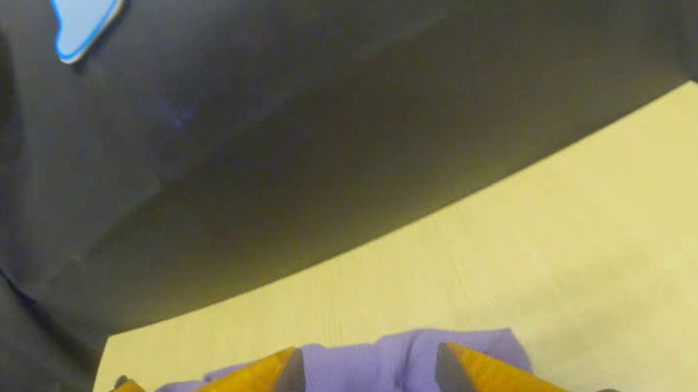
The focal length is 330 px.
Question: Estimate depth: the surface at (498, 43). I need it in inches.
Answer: roughly 8.7 in

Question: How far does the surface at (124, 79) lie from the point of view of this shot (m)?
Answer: roughly 0.216 m

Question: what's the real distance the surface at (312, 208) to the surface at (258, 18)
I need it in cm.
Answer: roughly 20.7 cm

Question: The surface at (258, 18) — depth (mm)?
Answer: roughly 200 mm

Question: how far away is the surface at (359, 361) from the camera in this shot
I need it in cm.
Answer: roughly 22.4 cm

